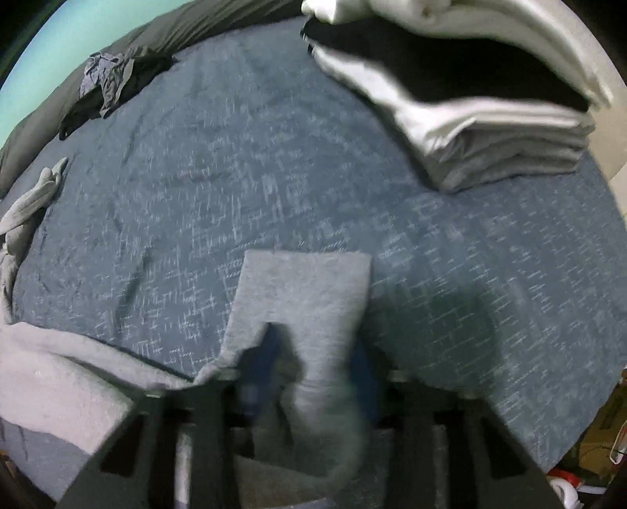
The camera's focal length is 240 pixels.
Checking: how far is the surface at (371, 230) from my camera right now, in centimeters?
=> 15.1 cm
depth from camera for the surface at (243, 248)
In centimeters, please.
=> 16.0 cm
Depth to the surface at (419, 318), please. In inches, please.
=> 4.9 in
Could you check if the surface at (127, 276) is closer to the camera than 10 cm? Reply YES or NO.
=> NO
